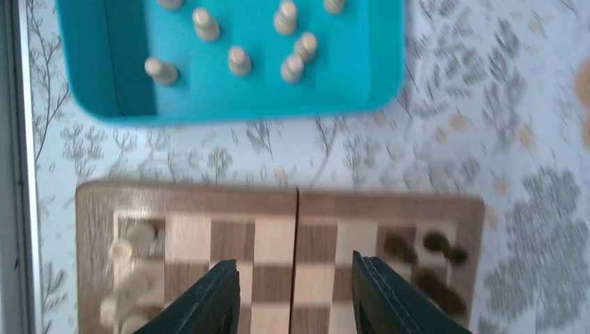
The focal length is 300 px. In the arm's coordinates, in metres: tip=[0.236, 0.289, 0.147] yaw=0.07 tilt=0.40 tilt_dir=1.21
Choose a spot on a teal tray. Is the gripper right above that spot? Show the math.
Teal tray: at (115, 31)
Where the gripper would land: (276, 206)
Error right in the image ~ -0.106 m
Error up in the image ~ 0.121 m
Image right, in the arm's axes = (cos(yaw), sin(yaw)) = (cos(0.07), sin(0.07)) = (0.998, 0.070)
Image up, in the arm's axes = (-sin(yaw), cos(yaw)) = (-0.070, 0.998)
Move = error right * image right + error up * image up = -0.106 * (0.998, 0.070) + 0.121 * (-0.070, 0.998) = (-0.114, 0.113) m
Goal = tip + move = (0.236, 0.289) + (-0.114, 0.113) = (0.122, 0.402) m
Length of the move = sqrt((-0.114)**2 + 0.113**2) = 0.161 m
Lined up (within 0.02 m)? 0.161 >= 0.02, so no
